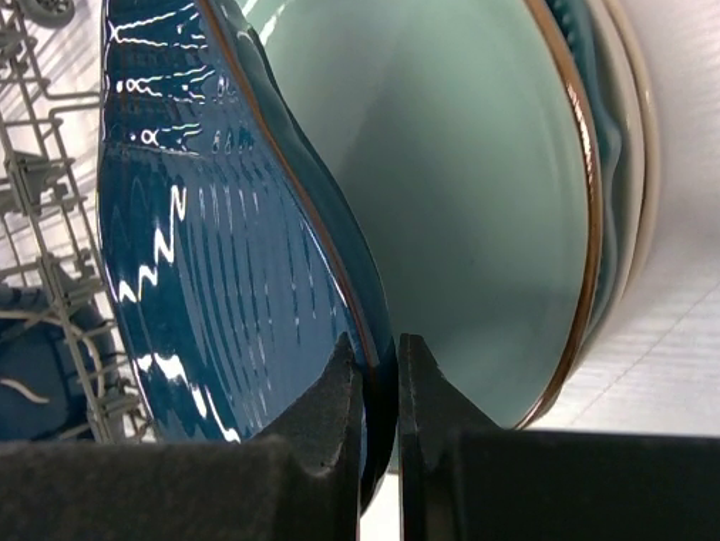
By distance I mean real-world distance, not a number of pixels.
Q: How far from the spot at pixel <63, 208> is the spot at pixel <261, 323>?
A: 35.0 cm.
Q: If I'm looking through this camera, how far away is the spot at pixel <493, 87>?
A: 14.0 cm.
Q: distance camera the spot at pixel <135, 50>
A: 17.5 cm.
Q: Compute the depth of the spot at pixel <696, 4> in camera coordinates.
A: 15.7 cm.
